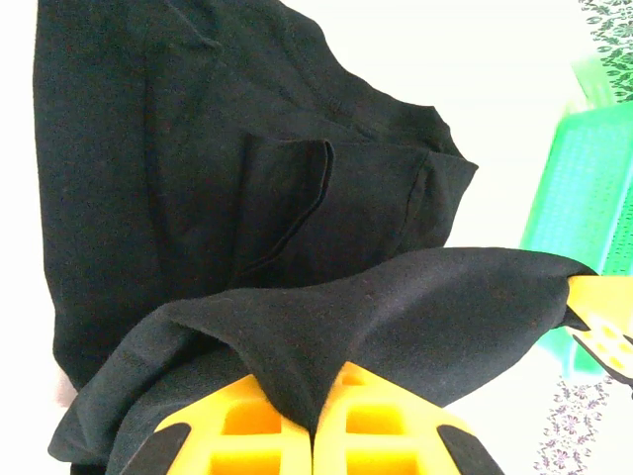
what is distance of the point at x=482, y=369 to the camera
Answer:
Estimated at 7.1 inches.
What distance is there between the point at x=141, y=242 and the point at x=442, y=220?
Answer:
approx 9.8 inches
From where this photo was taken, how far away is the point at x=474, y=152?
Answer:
Its depth is about 15.3 inches.
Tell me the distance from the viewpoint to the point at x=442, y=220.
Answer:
Around 13.6 inches.
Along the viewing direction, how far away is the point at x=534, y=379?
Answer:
Maybe 25.9 inches.
